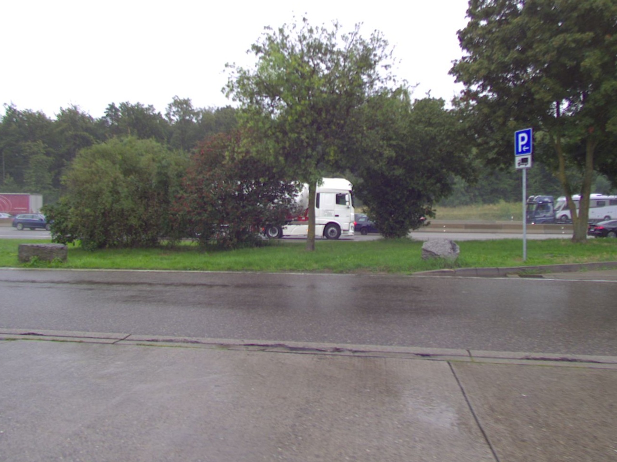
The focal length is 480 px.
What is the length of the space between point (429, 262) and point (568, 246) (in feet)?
17.8

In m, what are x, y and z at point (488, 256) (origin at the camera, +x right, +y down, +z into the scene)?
(4.51, 0.61, 12.10)

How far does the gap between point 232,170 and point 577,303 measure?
12.1m

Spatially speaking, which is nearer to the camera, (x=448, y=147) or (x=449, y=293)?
(x=449, y=293)

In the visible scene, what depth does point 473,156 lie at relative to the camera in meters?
18.9

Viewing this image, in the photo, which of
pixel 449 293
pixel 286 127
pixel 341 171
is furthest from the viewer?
pixel 341 171

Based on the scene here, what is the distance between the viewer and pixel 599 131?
44.5ft

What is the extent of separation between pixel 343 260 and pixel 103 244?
1007 centimetres

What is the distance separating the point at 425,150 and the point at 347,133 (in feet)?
15.7

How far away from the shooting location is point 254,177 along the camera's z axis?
16396 mm

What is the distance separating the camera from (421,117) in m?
17.2

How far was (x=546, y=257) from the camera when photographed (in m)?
11.9

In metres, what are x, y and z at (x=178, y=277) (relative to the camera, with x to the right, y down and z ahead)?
(-3.02, 1.04, 11.09)

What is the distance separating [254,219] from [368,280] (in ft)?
24.5

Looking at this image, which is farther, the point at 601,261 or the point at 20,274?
the point at 20,274

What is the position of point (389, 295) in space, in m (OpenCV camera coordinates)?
(2.97, 2.29, 17.73)

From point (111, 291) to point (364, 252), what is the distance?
29.6 ft

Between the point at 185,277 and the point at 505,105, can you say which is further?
the point at 505,105

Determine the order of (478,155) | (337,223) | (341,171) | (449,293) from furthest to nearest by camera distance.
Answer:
(337,223) > (341,171) > (478,155) > (449,293)

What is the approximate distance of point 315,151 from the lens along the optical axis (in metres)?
13.6

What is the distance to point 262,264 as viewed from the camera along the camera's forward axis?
501 inches

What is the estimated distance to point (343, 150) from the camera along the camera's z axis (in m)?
14.7

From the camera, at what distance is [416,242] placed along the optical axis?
56.9ft
